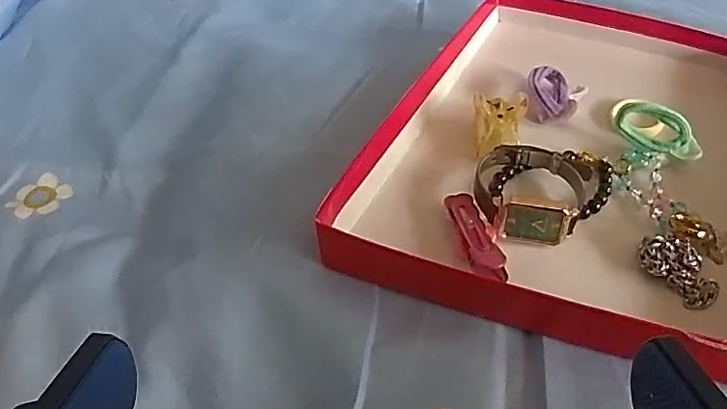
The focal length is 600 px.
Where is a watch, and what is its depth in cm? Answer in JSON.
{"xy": [531, 221], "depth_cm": 27.5}
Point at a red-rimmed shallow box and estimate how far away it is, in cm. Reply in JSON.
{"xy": [590, 42], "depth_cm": 43.5}
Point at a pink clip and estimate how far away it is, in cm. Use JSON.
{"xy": [477, 248], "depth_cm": 26.6}
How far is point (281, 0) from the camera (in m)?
0.550
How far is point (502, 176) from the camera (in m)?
0.313
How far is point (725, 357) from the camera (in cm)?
19.6
